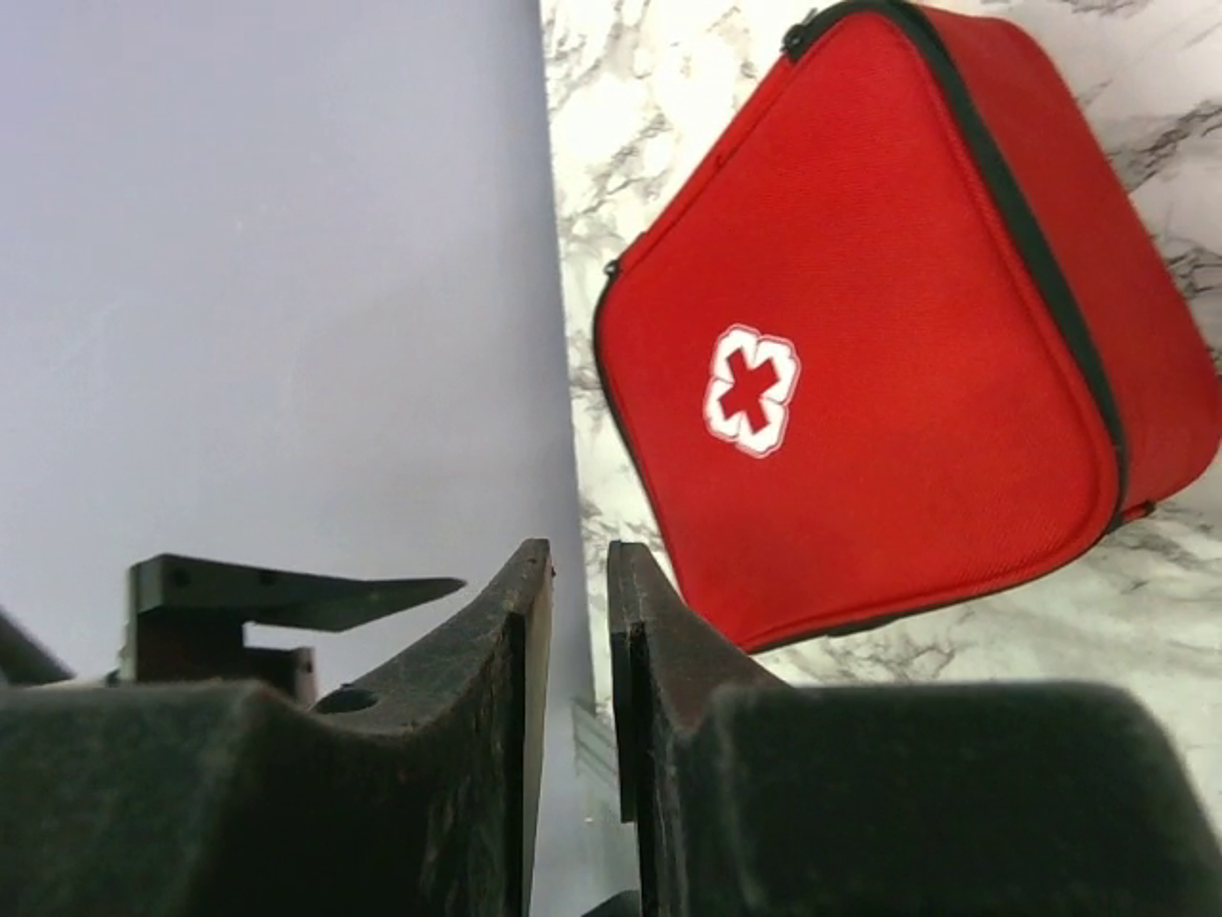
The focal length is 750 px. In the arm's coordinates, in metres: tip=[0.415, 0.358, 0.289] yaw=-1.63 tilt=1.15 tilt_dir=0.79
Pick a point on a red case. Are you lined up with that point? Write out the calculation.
Red case: pixel (905, 363)
Going straight down, the gripper lands at: (1048, 452)
Gap right in the image: about -0.053 m
Gap up in the image: about 0.024 m
Image right, in the arm's axes = (cos(yaw), sin(yaw)) = (cos(-1.63), sin(-1.63)) = (-0.059, -0.998)
Image up, in the arm's axes = (-sin(yaw), cos(yaw)) = (0.998, -0.059)
Move = gap right * image right + gap up * image up = -0.053 * (-0.059, -0.998) + 0.024 * (0.998, -0.059) = (0.027, 0.051) m
Goal = tip + move = (0.415, 0.358) + (0.027, 0.051) = (0.442, 0.409) m
Distance to move = sqrt(0.027^2 + 0.051^2) = 0.058 m
Lined up (within 0.02 m)? 0.058 >= 0.02, so no
